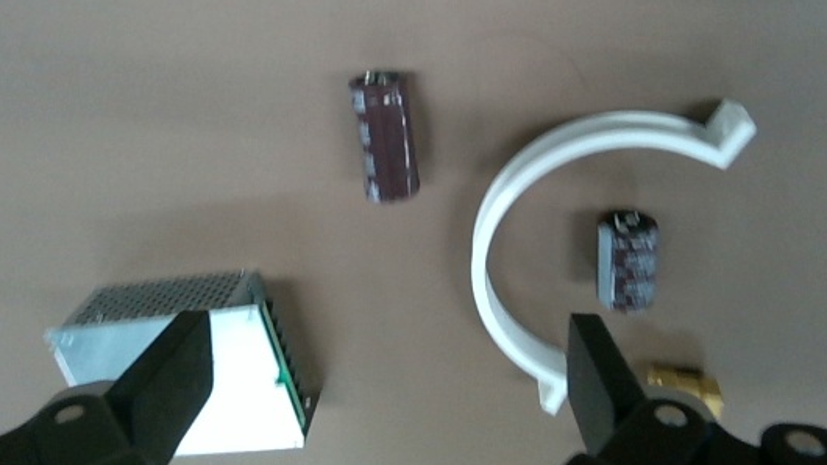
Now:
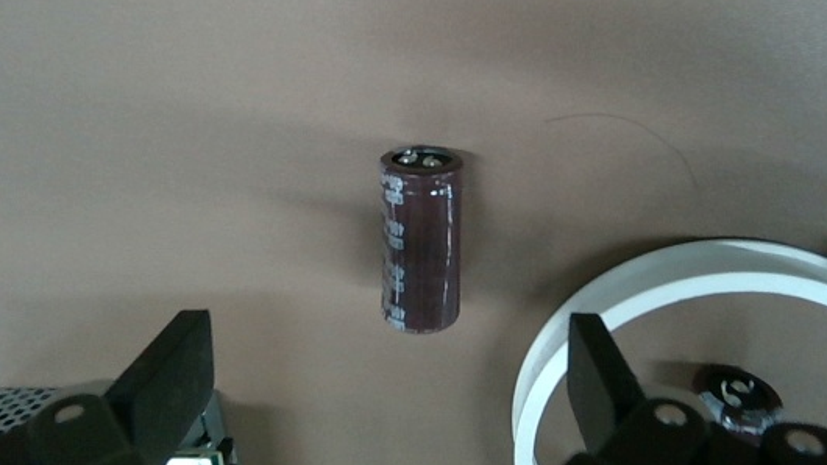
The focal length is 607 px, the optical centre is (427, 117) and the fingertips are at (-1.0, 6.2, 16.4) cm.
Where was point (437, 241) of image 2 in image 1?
[395, 136]
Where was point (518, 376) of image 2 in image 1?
[474, 230]
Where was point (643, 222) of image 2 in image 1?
[547, 106]
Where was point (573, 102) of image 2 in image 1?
[483, 27]
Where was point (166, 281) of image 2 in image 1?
[209, 194]
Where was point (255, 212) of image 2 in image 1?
[265, 134]
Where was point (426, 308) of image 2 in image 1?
[393, 185]
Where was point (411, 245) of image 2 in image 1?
[376, 141]
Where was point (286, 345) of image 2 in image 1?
[301, 230]
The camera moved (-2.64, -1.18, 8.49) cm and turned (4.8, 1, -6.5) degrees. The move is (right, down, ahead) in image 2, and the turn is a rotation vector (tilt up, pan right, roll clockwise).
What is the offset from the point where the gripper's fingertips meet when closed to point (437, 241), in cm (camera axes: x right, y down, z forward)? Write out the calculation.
Same point in image 1: (395, 136)
Lens distortion: small
Without the rotation = (395, 136) rotated by (-4.8, -1, 6.5) degrees = (379, 183)
Parallax in x = 379 - 437 = -58 px
Pixels from centre = 379 - 427 = -48 px
Depth = (focal length * move right - pixels from centre * move ahead) / parallax = (607 * (-2.64) - (-48) * 8.49) / (-58) = (-1602.48 - (-407.52)) / (-58) = -1194.96 / (-58) = 20.6 cm
Right of the camera = (x - centre x) * depth / focal length = (437 - 427) * 20.6 / 607 = 0.3 cm
Down from the camera = (y - centre y) * depth / focal length = (241 - 117) * 20.6 / 607 = 4.2 cm
Offset = (right, down, depth) - fingertips = (0.3, 4.2, 20.6) - (-1.0, 6.2, 16.4) = (1.3, -2.0, 4.2) cm
Between the fingers? no
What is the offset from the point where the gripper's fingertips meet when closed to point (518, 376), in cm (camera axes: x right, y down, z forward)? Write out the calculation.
Same point in image 1: (474, 230)
Lens distortion: small
Without the rotation = (474, 230) rotated by (-4.8, -1, 6.5) degrees = (448, 287)
Parallax in y = 287 - 376 = -89 px
Pixels from centre = 287 - 117 = 170 px
Depth = (focal length * move down - pixels from centre * move ahead) / parallax = (607 * (-1.18) - 170 * 8.49) / (-89) = (-716.26 - 1443.3) / (-89) = -2159.56 / (-89) = 24.3 cm
Right of the camera = (x - centre x) * depth / focal length = (518 - 427) * 24.3 / 607 = 3.6 cm
Down from the camera = (y - centre y) * depth / focal length = (376 - 117) * 24.3 / 607 = 10.4 cm
Offset = (right, down, depth) - fingertips = (3.6, 10.4, 24.3) - (-1.0, 6.2, 16.4) = (4.6, 4.2, 7.9) cm
Between the fingers? no
